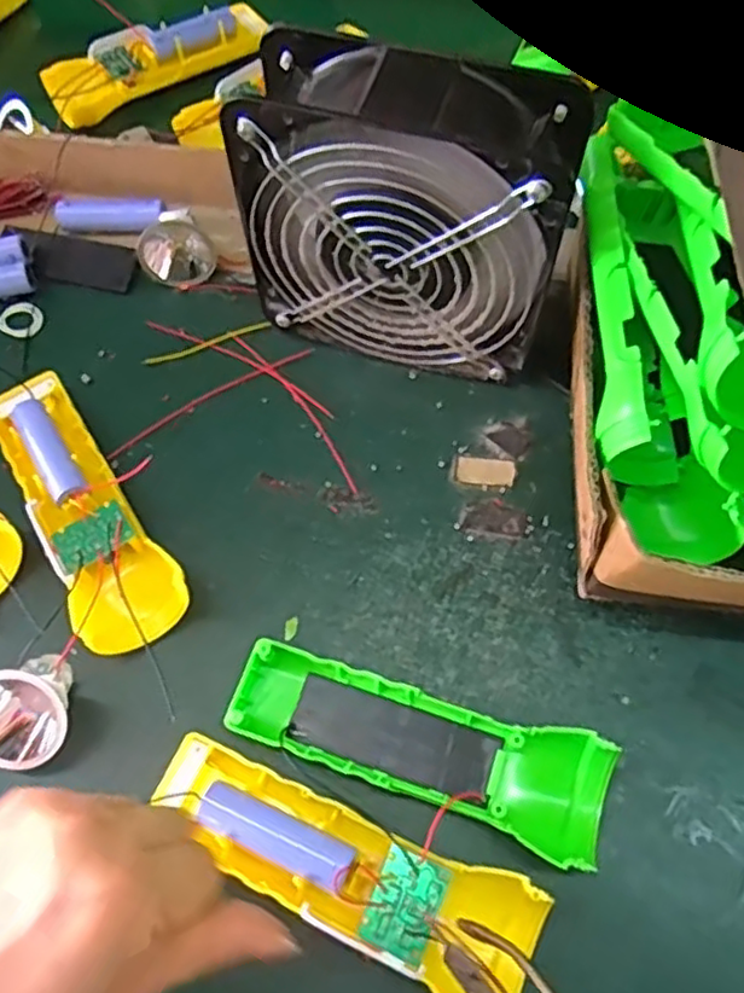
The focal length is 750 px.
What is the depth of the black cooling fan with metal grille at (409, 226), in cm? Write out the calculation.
Edge pixels: (220, 122), (576, 191)
Physical span ≈ 17.7 cm
Span in the image = √((576 − 220)² + (191 − 122)²) = 363 px
Depth = focal length × physical span / span in the image = 750 × 17.7 / 363 = 36.6 cm
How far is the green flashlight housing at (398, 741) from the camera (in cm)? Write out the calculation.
Edge pixels: (245, 662), (602, 810)
Physical span ≈ 16.7 cm
Span in the image = √((602 − 245)² + (810 − 662)²) = 386 px
Depth = focal length × physical span / span in the image = 750 × 16.7 / 386 = 32.4 cm
